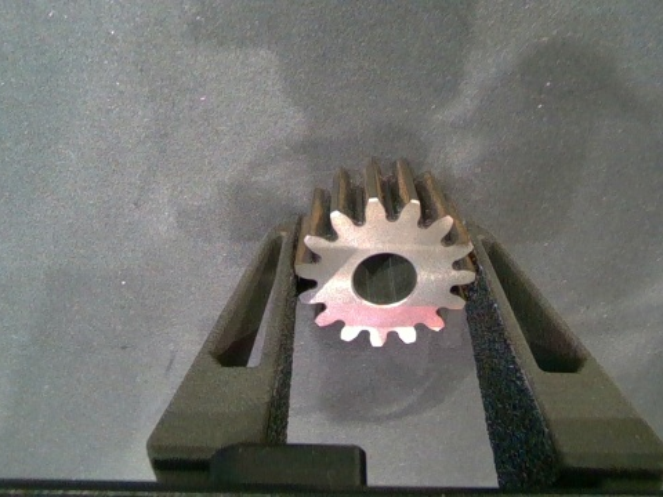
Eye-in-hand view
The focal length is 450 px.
Are the camera and the spot at pixel (318, 319) more than 0.067 metres apart?
Yes
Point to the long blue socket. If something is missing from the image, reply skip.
skip
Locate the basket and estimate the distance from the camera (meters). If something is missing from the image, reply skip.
skip
Quick one: depth of the smaller gear? Answer in meters. If something is missing from the image, reply skip.
0.114 metres
